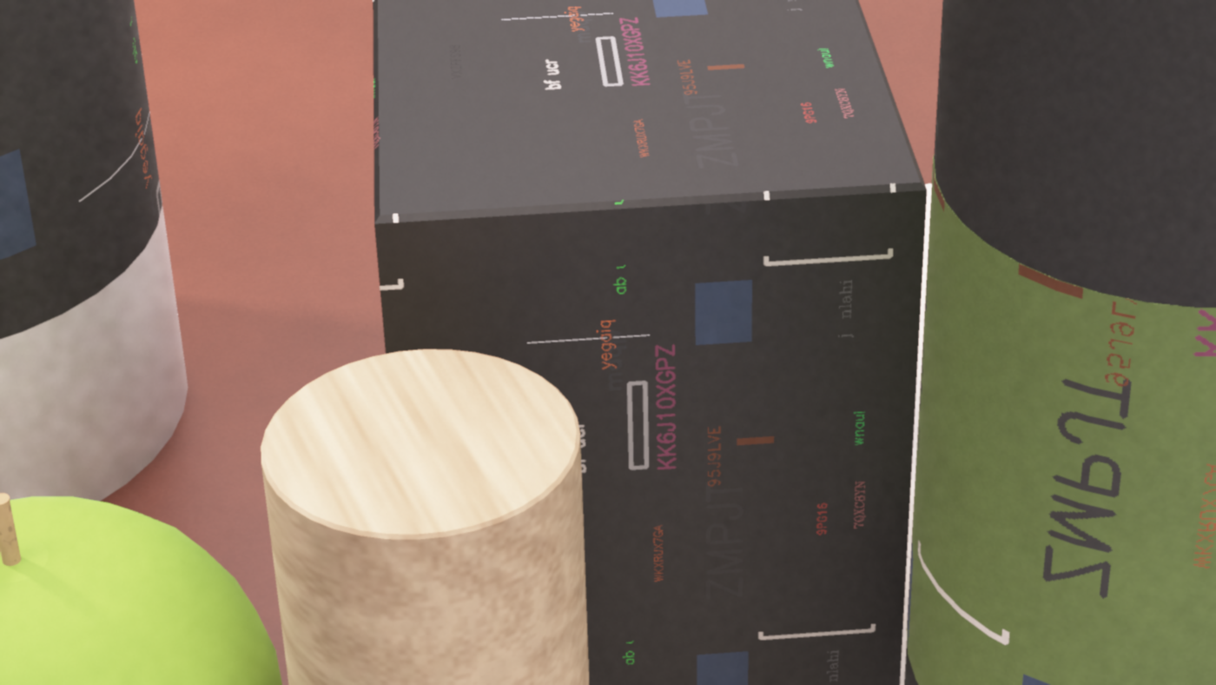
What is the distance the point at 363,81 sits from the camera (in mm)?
573

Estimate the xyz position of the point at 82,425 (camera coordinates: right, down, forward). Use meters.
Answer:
(-0.090, 0.014, 0.436)

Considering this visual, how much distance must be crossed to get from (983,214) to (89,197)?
18.1 cm

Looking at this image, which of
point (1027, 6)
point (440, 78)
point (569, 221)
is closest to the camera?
point (1027, 6)

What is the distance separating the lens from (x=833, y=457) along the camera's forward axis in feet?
1.19

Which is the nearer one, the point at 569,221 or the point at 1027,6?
the point at 1027,6

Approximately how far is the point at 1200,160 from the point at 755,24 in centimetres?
11.8

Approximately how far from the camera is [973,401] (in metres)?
0.30

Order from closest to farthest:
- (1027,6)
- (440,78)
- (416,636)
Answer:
(1027,6), (416,636), (440,78)

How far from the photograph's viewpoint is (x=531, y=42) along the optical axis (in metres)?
0.37

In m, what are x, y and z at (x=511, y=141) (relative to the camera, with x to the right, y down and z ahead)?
(-0.013, -0.028, 0.350)

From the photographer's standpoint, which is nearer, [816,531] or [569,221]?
[569,221]

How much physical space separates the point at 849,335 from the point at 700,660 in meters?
0.06

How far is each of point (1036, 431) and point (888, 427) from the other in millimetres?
62

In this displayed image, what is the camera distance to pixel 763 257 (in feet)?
1.12

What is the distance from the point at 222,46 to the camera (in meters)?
0.59

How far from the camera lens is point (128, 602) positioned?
332 millimetres

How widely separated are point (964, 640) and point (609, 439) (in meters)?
0.06

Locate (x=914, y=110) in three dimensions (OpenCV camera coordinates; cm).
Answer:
(6.7, -5.1, 55.5)

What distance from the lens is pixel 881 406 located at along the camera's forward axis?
35.7cm

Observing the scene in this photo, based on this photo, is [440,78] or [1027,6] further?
[440,78]

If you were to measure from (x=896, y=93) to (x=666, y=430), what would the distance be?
0.22 m

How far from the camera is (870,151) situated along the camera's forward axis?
0.34 meters
